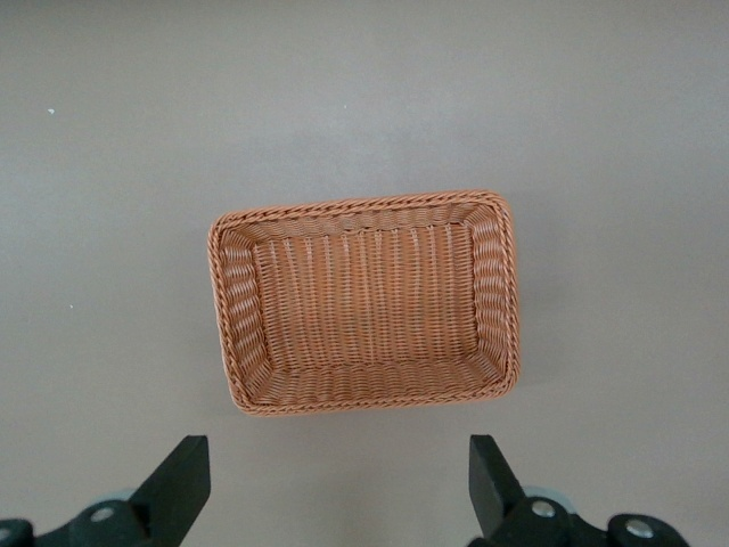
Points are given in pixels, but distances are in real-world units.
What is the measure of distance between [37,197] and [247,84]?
0.30m

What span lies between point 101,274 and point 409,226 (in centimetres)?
39.3

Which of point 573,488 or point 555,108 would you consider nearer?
point 555,108

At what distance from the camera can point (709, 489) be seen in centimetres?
58.1

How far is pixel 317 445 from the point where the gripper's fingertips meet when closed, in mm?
449

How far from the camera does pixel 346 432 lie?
22.75 inches

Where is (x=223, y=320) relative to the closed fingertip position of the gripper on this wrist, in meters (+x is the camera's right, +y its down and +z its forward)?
(-0.154, -0.014, 0.337)

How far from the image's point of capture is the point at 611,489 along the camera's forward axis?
0.58 metres

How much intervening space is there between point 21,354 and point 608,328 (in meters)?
0.76

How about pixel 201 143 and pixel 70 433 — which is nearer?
pixel 201 143

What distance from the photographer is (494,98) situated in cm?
52.4

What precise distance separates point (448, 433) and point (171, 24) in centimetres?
60.9

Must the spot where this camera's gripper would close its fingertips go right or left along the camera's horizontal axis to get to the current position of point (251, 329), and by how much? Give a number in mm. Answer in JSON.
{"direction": "left", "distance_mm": 133}

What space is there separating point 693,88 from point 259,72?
0.52 metres

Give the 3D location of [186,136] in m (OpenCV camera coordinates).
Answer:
(-0.221, -0.173, 0.534)

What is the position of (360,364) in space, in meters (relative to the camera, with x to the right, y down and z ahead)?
(-0.010, 0.110, 0.567)

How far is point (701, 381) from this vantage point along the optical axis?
0.56 meters

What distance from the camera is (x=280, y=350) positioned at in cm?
56.7

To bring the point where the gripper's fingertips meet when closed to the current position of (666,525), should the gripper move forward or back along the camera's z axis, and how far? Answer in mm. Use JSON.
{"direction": "back", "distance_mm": 69}

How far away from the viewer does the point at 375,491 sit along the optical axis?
1.924 feet

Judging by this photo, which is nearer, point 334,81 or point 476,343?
point 334,81

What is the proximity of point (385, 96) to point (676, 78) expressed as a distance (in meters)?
0.34

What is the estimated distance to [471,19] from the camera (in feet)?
1.68

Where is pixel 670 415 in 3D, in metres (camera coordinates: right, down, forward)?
(0.394, 0.178, 0.570)

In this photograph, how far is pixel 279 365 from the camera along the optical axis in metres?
0.57
